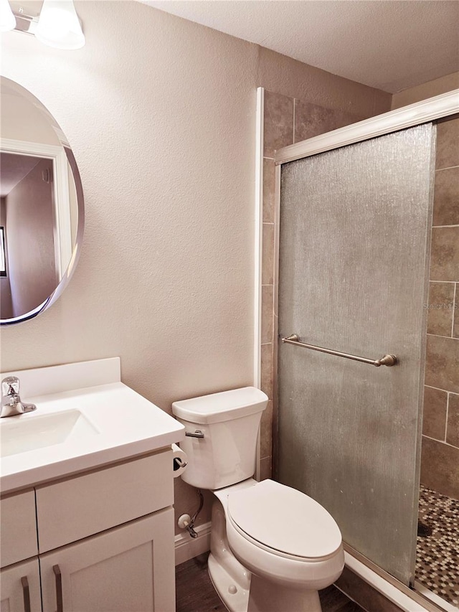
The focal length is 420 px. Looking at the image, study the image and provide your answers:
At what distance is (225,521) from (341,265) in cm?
117

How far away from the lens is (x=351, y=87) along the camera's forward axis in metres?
2.24

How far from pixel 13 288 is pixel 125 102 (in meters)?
0.80

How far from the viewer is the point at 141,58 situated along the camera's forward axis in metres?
1.59

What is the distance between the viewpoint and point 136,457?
44.8 inches

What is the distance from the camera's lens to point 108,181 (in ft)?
5.09

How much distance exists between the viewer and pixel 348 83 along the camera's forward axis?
2.22m

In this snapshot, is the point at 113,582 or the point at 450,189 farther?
the point at 450,189

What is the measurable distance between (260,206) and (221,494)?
50.2 inches

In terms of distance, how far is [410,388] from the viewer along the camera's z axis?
1.48 metres

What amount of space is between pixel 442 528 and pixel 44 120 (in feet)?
8.03

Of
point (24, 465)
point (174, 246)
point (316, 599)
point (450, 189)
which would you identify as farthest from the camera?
point (450, 189)

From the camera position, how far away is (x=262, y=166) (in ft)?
6.33

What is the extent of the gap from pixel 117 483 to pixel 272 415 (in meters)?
1.13

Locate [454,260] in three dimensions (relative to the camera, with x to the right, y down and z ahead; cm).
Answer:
(113, -23, 210)

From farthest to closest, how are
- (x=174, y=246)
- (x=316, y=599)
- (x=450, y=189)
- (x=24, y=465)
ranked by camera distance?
(x=450, y=189) → (x=174, y=246) → (x=316, y=599) → (x=24, y=465)

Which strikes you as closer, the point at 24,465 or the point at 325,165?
the point at 24,465

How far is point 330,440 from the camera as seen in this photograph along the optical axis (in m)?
1.81

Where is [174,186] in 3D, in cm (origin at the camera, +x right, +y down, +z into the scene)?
(-23, -49, 172)

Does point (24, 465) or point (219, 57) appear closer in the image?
point (24, 465)

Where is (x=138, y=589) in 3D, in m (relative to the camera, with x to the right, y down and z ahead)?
(-0.26, 0.81, 1.19)

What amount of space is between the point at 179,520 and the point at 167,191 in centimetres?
141

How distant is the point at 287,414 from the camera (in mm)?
2031
